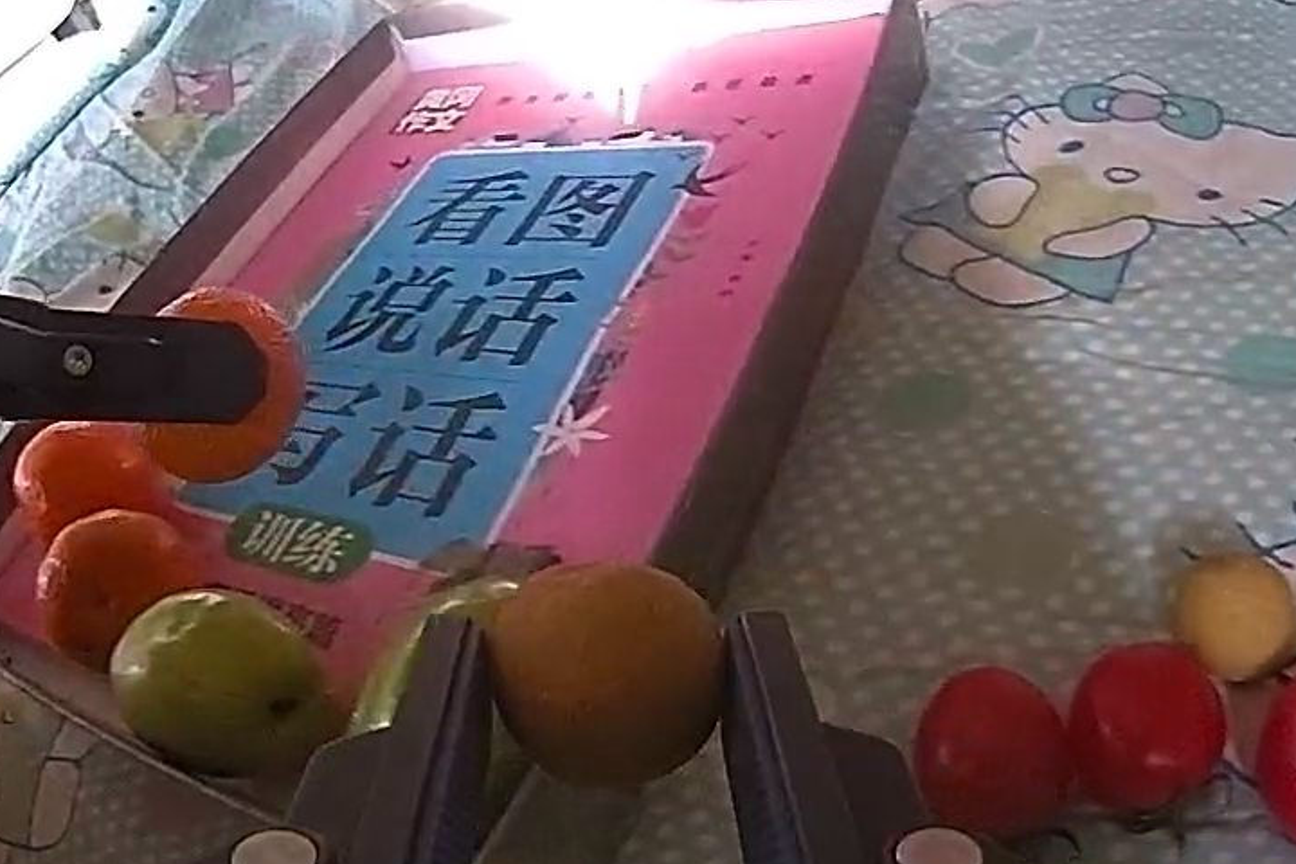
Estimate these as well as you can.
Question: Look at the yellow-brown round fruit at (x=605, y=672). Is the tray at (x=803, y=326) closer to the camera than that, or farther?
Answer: farther

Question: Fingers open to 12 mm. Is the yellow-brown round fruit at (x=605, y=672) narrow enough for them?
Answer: no

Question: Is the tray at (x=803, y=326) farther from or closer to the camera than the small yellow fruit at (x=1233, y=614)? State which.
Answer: farther

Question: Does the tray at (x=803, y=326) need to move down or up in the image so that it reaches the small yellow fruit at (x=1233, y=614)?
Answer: down

